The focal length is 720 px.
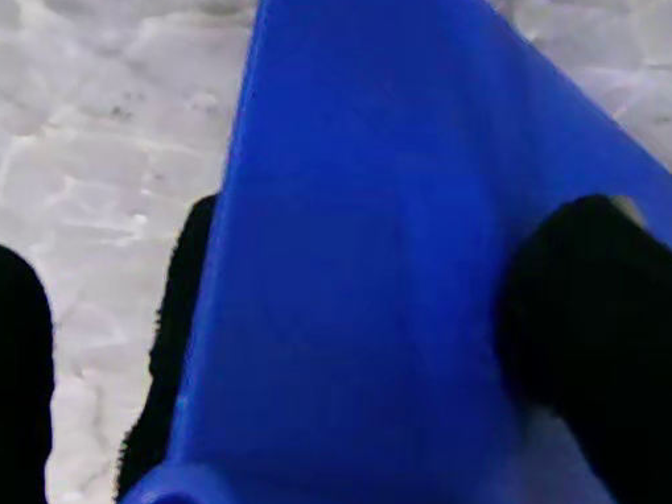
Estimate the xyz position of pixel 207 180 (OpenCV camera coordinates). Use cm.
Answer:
(-2.5, -1.4, 14.1)

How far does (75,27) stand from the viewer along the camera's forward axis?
4.43 inches

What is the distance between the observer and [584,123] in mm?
122

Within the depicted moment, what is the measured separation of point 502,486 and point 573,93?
0.070m

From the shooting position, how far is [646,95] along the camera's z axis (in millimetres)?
129

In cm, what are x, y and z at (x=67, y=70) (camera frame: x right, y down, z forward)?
(-4.4, -2.9, 11.9)

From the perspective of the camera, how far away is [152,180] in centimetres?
14.0

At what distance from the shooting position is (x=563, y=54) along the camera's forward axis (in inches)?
4.78

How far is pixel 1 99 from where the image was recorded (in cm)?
12.3

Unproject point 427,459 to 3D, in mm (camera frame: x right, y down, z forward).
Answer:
(9, 21, 72)

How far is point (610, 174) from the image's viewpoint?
123mm

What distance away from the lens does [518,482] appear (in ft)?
0.268

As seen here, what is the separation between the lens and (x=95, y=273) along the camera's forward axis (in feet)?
0.541
